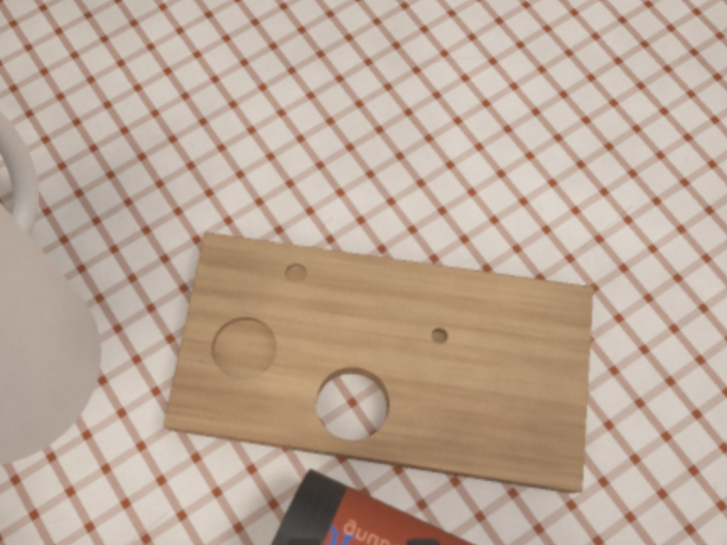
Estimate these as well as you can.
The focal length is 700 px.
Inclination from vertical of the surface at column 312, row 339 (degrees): 90
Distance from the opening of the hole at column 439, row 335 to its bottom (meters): 0.006
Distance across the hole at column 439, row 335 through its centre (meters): 0.007
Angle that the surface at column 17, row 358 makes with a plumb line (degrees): 2
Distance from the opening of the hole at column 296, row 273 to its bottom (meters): 0.003
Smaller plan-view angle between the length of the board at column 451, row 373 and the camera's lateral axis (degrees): 8
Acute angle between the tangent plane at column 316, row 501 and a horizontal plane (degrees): 39
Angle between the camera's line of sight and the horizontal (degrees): 69
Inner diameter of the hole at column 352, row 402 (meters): 0.029
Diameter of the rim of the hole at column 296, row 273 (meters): 0.009
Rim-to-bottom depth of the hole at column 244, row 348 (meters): 0.005
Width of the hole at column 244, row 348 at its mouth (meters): 0.026
